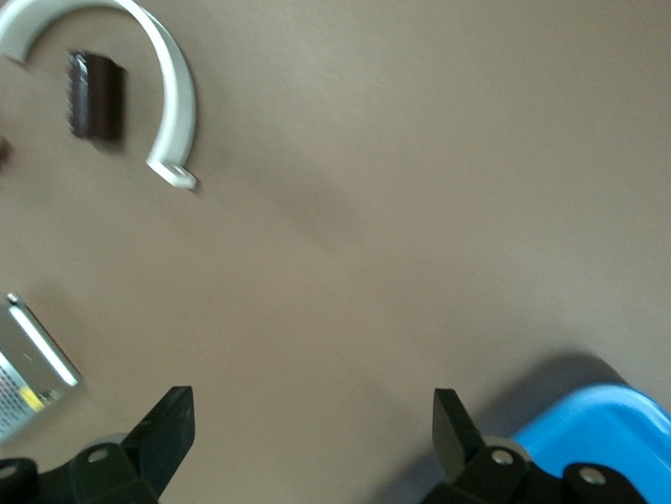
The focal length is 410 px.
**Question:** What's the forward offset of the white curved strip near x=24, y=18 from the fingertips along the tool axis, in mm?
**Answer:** About 162 mm

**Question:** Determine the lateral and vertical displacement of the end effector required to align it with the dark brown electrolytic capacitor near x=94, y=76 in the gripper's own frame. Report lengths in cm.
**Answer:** 16.9 cm left / 18.2 cm up

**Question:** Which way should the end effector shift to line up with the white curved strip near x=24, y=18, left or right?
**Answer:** Left

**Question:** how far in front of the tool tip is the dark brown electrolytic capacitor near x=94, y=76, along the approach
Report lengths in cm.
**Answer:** About 14.8 cm

